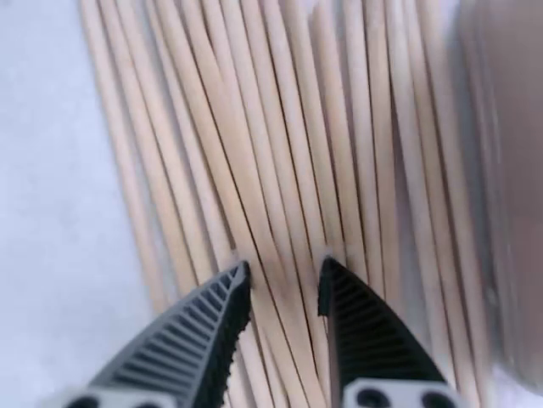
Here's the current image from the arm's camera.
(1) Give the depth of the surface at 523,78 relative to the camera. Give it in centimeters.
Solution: That's 9.8 centimeters.
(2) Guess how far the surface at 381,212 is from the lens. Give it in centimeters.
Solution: 12.9 centimeters or so.
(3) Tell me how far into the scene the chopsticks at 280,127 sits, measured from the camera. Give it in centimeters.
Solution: Roughly 12.8 centimeters.
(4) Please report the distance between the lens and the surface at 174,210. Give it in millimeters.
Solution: Roughly 135 millimeters from the viewpoint.
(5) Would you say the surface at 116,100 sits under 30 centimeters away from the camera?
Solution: Yep
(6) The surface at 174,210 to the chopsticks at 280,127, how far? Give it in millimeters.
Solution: Estimated: 47 millimeters.
